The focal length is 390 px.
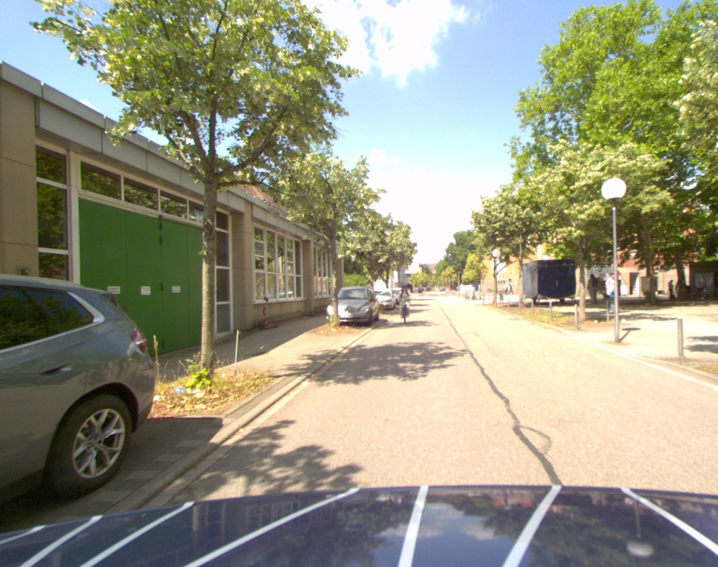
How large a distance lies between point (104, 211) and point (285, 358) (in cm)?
487

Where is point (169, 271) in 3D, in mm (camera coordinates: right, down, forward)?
(-4717, -300, 11152)

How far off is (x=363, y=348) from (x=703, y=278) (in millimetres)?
34300

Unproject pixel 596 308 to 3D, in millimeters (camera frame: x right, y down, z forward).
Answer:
(13384, 1380, 20017)

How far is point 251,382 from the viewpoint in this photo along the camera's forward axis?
698 cm

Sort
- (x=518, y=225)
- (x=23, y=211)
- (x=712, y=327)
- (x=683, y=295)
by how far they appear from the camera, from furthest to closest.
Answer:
(x=683, y=295)
(x=518, y=225)
(x=712, y=327)
(x=23, y=211)

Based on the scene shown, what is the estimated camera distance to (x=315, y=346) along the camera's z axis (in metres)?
11.6

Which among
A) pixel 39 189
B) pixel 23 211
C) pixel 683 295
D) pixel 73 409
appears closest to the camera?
pixel 73 409

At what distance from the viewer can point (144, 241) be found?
10.3 metres

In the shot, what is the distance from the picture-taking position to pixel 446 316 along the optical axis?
20592mm

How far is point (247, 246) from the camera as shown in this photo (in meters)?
14.3

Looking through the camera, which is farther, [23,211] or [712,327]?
[712,327]

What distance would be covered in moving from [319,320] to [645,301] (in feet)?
60.5

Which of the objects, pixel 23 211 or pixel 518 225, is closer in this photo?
pixel 23 211

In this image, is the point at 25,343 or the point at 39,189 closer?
the point at 25,343

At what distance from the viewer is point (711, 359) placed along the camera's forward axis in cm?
669

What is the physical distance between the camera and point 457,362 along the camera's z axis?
26.7 ft

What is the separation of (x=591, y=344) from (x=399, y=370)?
5.64 meters

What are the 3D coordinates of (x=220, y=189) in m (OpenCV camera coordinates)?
(-2.38, -1.70, 7.62)

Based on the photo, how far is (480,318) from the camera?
1873 centimetres

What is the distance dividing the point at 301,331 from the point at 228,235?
4224 millimetres

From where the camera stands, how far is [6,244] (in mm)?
6758

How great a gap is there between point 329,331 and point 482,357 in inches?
273
